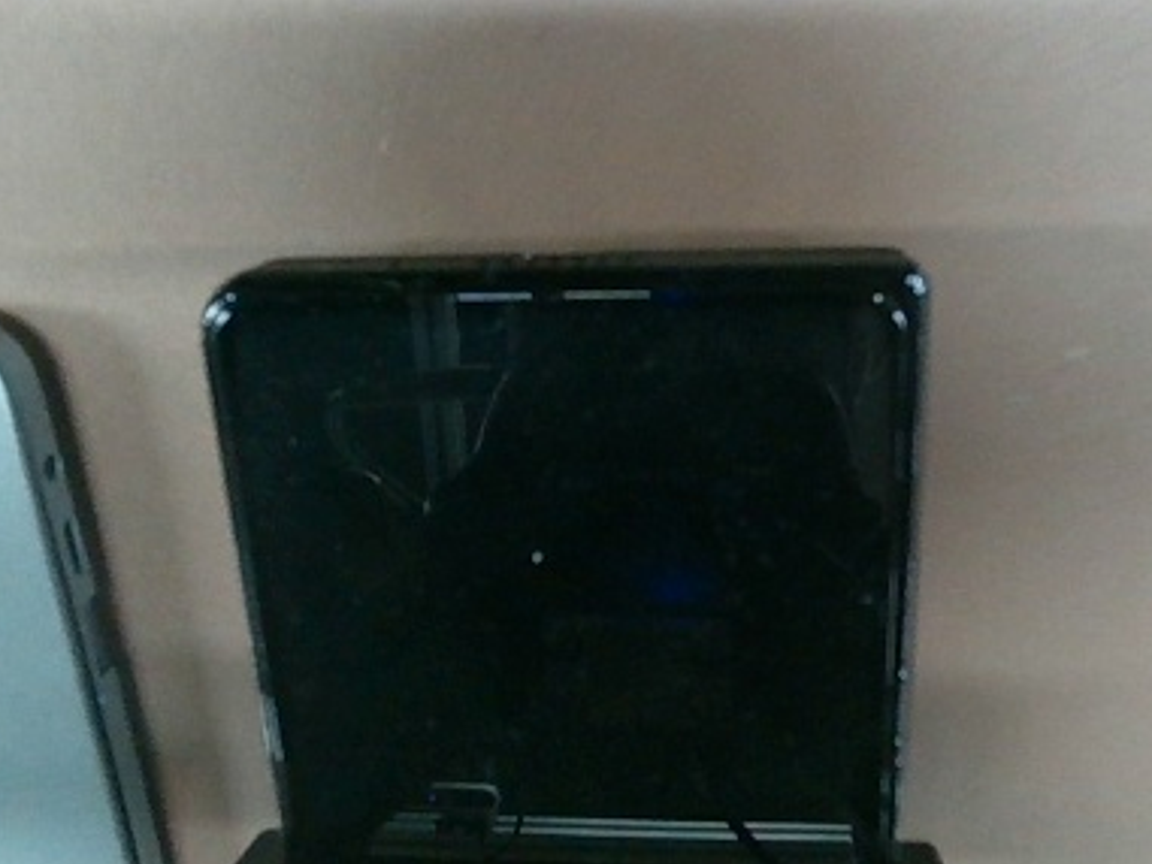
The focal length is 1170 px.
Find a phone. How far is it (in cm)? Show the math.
Pixel: (572, 512)
Opposite edges: (270, 714), (902, 714)
Size in the image = 902 - 270 = 632 px
Actual size ≈ 6.8 cm
Depth = focal length * actual size / size in the image = 1170 * 6.8 / 632 = 12.6 cm
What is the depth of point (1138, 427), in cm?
15.4
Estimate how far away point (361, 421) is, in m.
0.115
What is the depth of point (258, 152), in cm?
14.8
